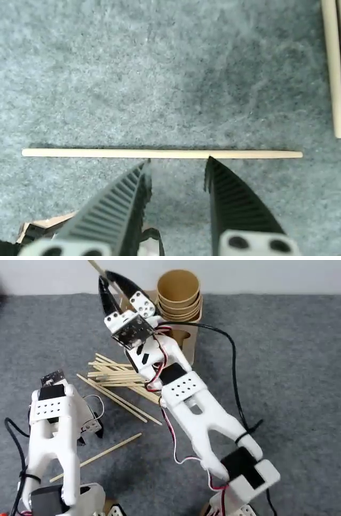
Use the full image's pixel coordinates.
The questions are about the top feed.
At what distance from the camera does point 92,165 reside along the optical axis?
0.180 metres

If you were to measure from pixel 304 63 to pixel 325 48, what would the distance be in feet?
0.042

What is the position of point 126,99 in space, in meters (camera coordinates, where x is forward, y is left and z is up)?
(0.152, 0.027, 0.019)

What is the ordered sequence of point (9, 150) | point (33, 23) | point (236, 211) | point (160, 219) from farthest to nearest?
point (160, 219) > point (9, 150) > point (33, 23) > point (236, 211)

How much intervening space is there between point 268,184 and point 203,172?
0.053 meters

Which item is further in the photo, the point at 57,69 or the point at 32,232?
the point at 32,232

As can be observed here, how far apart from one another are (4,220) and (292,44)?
0.262 meters

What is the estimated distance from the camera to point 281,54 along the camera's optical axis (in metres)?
0.138

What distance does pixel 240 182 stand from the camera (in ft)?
0.350

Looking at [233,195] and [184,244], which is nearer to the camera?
[233,195]

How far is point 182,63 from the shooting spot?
14.1cm

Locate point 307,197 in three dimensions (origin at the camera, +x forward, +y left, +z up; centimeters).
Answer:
(19.5, -11.1, -5.5)

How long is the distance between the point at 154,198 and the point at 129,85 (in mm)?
98

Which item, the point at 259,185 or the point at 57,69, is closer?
the point at 57,69

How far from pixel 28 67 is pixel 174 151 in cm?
10.6

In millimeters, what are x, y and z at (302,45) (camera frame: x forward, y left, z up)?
(135, -74, 47)

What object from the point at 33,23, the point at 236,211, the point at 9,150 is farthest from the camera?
the point at 9,150

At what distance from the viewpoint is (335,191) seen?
0.627ft

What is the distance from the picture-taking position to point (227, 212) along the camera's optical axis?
3.46 inches

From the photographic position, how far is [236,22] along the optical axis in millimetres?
129

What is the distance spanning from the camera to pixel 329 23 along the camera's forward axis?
0.126 m

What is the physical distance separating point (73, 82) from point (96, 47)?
2.7cm

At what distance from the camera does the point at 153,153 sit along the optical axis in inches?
6.76
